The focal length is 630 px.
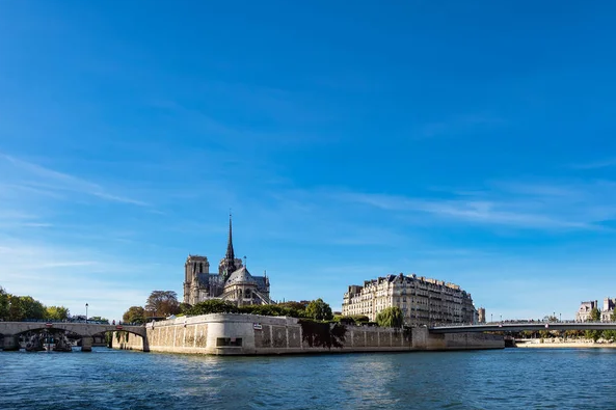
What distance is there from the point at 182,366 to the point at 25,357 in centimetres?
2926

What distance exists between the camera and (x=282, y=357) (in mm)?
79826

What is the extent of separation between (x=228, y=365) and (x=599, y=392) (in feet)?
108

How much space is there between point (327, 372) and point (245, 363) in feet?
39.6

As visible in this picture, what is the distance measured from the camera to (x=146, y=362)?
69.1m

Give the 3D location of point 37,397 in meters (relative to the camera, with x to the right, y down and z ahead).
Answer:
(-15.21, 10.83, 35.46)

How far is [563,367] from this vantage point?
66675mm

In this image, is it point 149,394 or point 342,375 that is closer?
point 149,394

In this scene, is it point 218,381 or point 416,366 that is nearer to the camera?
point 218,381

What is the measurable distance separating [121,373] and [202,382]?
1296cm

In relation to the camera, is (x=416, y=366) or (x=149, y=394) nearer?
(x=149, y=394)

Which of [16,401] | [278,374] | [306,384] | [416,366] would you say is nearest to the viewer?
[16,401]

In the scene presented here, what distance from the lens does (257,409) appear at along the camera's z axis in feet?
105

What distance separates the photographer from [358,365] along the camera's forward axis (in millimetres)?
65693

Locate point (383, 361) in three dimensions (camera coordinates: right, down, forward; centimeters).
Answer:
(895, 1852, 7425)

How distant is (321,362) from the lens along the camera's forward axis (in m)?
69.5

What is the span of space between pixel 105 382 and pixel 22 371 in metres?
13.7

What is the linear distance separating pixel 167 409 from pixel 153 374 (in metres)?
21.5

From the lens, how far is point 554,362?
77611mm

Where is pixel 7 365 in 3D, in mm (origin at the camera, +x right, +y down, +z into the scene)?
(-28515, 15309, 59813)

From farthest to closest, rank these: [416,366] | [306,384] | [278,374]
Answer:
[416,366], [278,374], [306,384]

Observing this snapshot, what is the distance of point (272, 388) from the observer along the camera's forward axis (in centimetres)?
4088

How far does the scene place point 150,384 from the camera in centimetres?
4317
